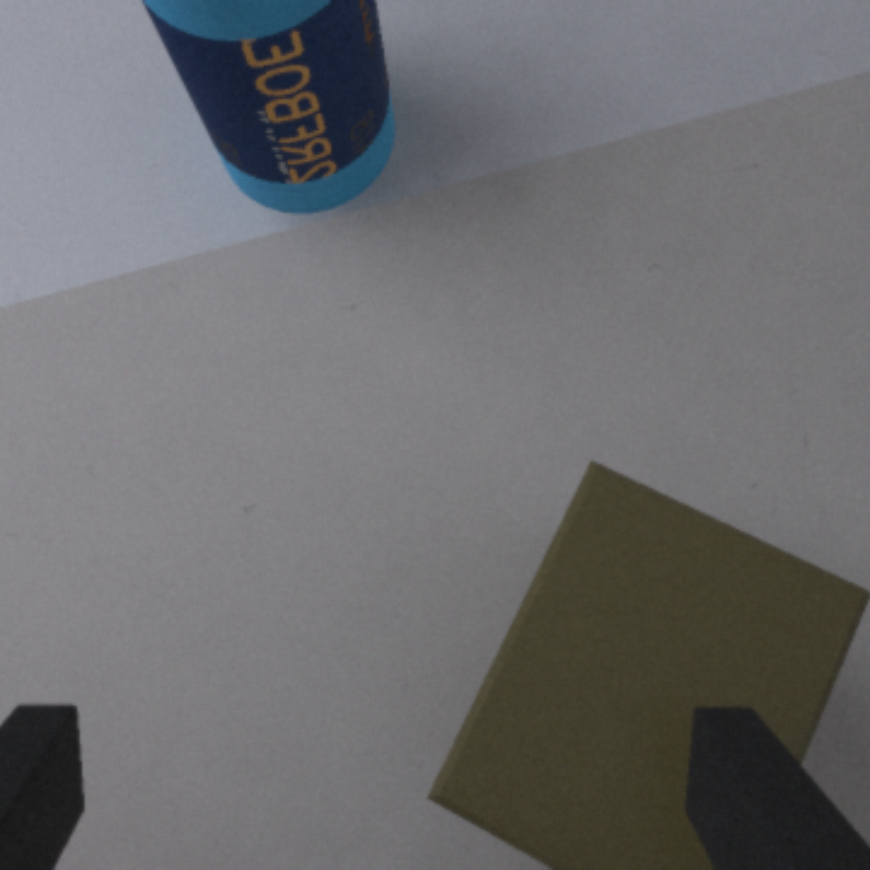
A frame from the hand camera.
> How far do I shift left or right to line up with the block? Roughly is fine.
Right by 36 millimetres.
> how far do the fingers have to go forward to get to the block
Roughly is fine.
17 millimetres.
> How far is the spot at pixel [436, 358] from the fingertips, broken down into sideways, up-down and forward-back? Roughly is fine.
Right by 11 millimetres / up by 36 millimetres / forward by 111 millimetres.
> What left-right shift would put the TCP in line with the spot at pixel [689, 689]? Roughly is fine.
Right by 44 millimetres.
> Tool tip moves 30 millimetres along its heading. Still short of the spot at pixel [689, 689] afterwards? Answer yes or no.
No.
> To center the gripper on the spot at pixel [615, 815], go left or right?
Right.
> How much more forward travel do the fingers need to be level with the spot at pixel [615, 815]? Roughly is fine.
8 millimetres.
